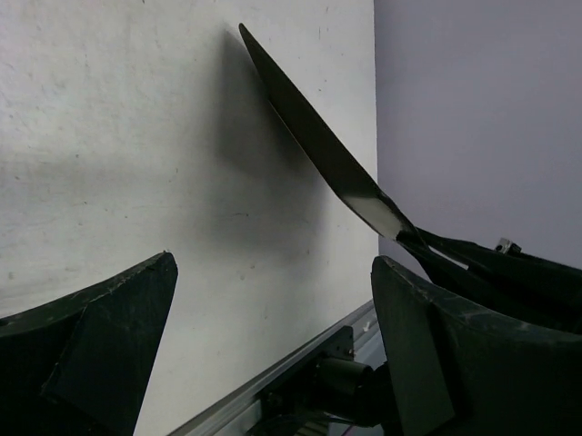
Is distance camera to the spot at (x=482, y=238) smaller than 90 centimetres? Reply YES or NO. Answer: YES
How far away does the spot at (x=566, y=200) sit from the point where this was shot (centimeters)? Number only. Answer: 50.4
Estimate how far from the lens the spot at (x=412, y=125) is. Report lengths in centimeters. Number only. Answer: 60.4
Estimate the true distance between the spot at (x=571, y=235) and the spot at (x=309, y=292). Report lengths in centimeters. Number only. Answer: 39.5
